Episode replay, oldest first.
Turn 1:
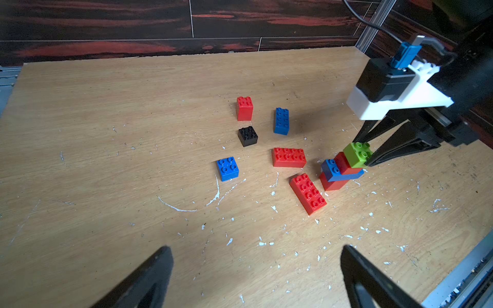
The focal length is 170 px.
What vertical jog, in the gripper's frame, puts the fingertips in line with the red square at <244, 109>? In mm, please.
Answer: up by 2
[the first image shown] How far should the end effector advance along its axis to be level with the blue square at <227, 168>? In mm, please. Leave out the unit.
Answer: 198
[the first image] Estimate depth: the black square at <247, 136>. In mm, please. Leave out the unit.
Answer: 352
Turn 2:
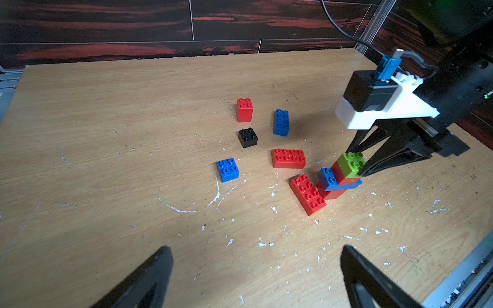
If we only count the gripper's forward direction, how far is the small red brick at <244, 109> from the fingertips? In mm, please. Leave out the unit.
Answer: 315
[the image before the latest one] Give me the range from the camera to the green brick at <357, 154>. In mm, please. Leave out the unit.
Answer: 252
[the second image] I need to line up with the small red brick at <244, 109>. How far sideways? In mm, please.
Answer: left by 15
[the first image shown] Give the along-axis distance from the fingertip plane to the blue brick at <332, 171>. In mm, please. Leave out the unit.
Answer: 183
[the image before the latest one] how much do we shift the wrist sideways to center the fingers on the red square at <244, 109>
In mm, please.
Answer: left by 14
